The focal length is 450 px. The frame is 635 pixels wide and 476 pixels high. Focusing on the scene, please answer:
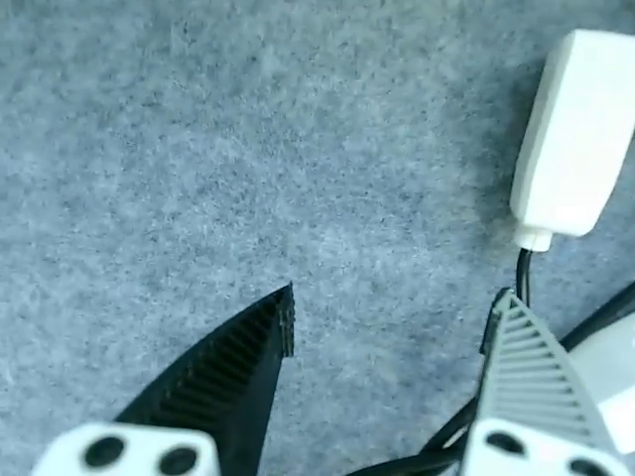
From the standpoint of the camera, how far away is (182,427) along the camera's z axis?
0.08 m

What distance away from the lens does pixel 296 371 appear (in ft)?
0.53

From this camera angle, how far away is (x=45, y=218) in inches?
6.19

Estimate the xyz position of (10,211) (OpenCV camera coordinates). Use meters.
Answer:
(-0.108, -0.009, 0.158)

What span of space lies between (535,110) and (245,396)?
10.1 centimetres

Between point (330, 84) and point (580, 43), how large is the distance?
0.220 ft

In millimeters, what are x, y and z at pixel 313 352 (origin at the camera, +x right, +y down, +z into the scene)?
(-2, 41, 160)

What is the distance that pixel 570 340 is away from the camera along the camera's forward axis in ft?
0.49

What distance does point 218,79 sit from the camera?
0.14 meters

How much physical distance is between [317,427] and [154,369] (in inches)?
2.53

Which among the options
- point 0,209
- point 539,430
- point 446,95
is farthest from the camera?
point 0,209

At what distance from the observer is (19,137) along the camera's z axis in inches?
5.96

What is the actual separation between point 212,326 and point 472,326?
0.09 metres

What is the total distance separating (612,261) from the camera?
0.472ft

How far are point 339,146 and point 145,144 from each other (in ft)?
0.21

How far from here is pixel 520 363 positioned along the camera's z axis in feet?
0.30

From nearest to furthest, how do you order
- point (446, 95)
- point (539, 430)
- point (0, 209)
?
1. point (539, 430)
2. point (446, 95)
3. point (0, 209)

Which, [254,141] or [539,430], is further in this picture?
[254,141]

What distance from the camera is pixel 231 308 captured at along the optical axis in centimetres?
15.9

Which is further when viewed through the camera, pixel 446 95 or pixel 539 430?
pixel 446 95

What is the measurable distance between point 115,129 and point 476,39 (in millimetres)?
117

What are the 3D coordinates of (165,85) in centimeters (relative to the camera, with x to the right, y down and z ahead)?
(-4.9, -4.9, 14.4)

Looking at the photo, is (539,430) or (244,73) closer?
(539,430)
